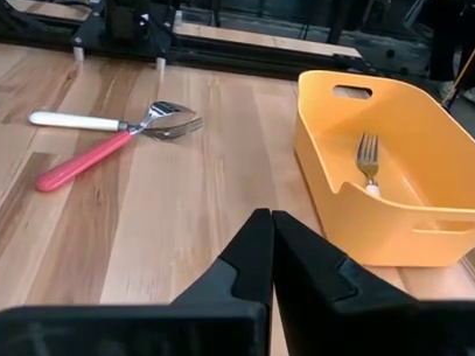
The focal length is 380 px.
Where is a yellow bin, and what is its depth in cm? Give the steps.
Pixel: (451, 194)
Opposite edges: (299, 89), (466, 252)
Apparent size = √((466 − 299)² + (252 − 89)²) = 233 px
Real size ≈ 21.2 cm
Depth = focal length × real size ÷ apparent size = 380 × 21.2 ÷ 233 = 34.6 cm
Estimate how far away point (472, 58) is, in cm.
250.2
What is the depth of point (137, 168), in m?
0.348
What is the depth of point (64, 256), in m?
0.263
